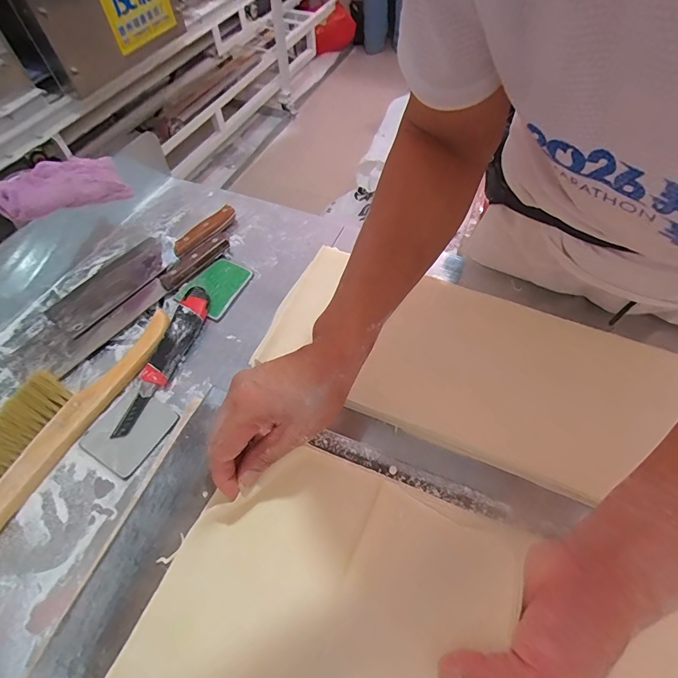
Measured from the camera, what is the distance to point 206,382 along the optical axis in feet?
1.581

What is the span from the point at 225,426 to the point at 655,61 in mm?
339

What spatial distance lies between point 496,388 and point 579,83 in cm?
32.6

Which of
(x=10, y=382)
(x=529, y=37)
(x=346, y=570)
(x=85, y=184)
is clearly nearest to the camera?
(x=529, y=37)

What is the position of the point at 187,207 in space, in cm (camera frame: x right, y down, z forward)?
(-27.1, -23.5, 68.1)

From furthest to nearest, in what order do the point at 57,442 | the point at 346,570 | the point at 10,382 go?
the point at 10,382 → the point at 57,442 → the point at 346,570

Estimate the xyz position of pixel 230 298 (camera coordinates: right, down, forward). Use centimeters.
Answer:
(-15.6, -5.9, 55.2)

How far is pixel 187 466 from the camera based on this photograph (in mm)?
383

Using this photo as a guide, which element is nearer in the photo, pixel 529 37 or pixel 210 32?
pixel 529 37

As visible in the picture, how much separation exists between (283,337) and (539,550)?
33.6 cm

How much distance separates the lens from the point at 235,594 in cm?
31.2

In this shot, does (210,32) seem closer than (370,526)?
No

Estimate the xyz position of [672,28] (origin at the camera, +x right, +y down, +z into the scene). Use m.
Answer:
(0.152, -0.141, 0.169)

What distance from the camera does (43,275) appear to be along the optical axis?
57.4 cm

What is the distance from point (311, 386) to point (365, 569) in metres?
0.164

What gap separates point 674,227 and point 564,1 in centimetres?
15.8

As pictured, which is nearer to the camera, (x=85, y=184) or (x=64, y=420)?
(x=64, y=420)

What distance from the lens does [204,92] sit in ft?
7.627

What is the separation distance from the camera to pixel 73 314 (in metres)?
0.532

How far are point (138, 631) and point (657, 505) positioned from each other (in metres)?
0.389

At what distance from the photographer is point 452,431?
43.4 centimetres

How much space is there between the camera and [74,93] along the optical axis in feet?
4.297

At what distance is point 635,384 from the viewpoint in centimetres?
44.4
